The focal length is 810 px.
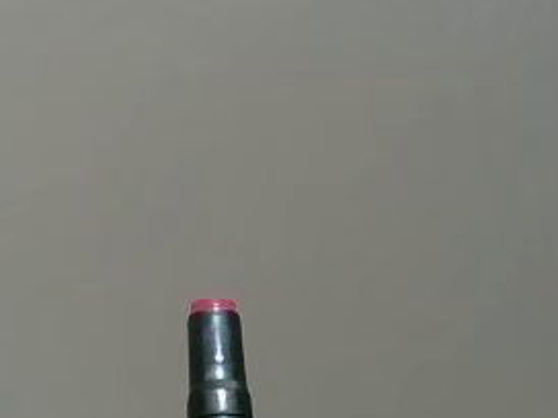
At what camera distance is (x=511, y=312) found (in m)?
0.285

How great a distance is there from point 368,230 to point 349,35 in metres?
0.073

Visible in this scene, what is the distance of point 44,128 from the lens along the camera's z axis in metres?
0.354

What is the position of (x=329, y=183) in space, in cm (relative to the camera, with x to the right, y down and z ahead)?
(1.8, -0.9, 31.0)

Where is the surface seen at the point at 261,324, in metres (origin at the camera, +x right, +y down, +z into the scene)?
(-0.007, 0.046, 0.315)

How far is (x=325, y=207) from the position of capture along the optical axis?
12.20 inches

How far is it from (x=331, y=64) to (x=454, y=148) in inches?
2.22

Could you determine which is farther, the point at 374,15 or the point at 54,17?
the point at 54,17

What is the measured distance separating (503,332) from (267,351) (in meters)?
0.088

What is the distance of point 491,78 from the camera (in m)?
0.293

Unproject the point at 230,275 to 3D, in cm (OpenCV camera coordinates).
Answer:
(-1.9, 2.7, 32.1)

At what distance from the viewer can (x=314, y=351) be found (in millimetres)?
307

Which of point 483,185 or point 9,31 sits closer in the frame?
point 483,185

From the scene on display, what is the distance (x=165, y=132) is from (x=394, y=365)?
0.132 meters

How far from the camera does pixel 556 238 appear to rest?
28.2 cm

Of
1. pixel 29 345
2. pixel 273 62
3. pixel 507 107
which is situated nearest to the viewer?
pixel 507 107

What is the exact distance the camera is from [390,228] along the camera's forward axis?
11.85 inches

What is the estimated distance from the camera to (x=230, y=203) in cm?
32.2

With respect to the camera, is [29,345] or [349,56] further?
[29,345]

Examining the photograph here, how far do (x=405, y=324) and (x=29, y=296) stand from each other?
0.546ft

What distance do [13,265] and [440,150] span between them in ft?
0.630

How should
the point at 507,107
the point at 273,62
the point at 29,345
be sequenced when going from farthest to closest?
the point at 29,345
the point at 273,62
the point at 507,107

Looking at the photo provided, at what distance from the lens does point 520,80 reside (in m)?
0.290
